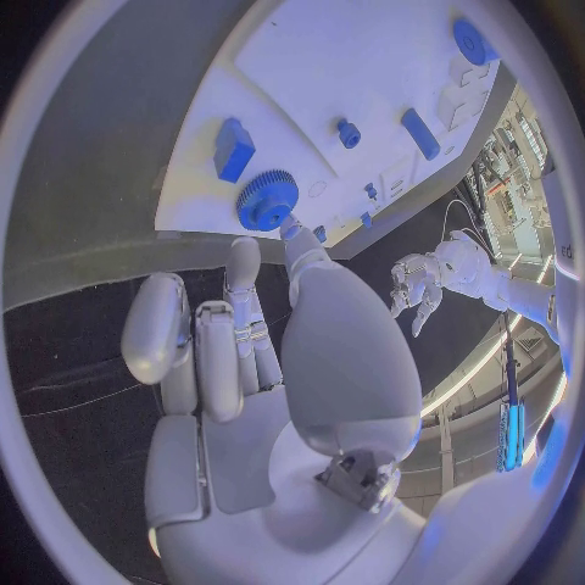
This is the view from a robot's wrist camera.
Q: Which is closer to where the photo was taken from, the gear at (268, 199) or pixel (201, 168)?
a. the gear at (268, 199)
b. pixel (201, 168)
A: b
